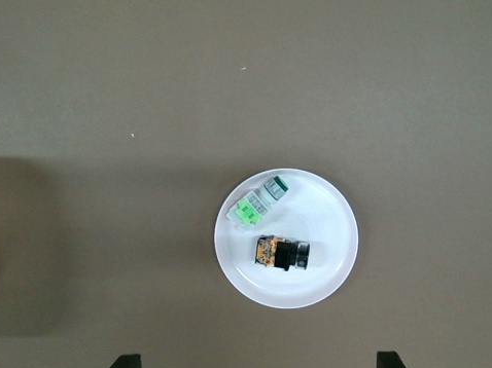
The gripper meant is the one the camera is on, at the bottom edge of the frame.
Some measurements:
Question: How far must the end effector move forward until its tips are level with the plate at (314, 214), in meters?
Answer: Approximately 0.355 metres

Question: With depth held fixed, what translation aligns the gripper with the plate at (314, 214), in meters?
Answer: 0.051 metres to the right / 0.020 metres up

